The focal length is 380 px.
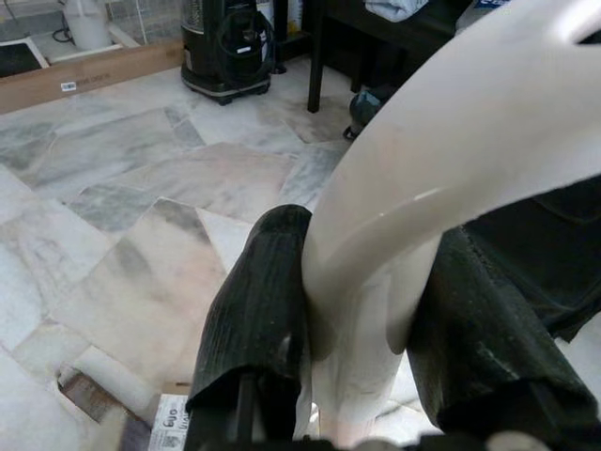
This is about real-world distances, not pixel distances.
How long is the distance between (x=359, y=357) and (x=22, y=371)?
3.053 feet

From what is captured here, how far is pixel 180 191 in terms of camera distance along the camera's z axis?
1.14m

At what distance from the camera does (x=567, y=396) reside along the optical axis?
3.09 inches

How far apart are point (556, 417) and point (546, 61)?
68 mm

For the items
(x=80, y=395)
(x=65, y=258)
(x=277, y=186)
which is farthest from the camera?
(x=277, y=186)

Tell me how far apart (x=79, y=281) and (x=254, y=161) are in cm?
61.7

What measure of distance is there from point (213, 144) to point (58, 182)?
0.48m

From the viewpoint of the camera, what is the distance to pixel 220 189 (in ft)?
3.79

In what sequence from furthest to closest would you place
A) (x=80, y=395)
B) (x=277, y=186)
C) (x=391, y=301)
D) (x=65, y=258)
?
(x=277, y=186) > (x=65, y=258) > (x=80, y=395) > (x=391, y=301)

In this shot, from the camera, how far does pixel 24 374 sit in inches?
29.81

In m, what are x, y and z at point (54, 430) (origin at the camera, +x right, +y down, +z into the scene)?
(-0.444, 0.382, 0.693)

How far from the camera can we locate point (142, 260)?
95.9cm

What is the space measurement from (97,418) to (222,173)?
73.3 centimetres

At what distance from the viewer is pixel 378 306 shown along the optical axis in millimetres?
64

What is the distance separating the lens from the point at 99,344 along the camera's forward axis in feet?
2.65

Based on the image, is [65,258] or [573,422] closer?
[573,422]

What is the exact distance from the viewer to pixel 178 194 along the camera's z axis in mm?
1127

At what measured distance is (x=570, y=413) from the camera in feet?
0.25

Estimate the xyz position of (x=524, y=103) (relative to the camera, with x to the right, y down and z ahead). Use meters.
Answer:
(0.040, -0.021, 0.068)

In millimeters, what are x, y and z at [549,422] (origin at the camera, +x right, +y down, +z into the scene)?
(50, 40, 76)

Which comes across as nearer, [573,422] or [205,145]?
[573,422]

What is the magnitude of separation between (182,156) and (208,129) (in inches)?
6.68

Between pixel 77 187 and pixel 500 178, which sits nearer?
pixel 500 178
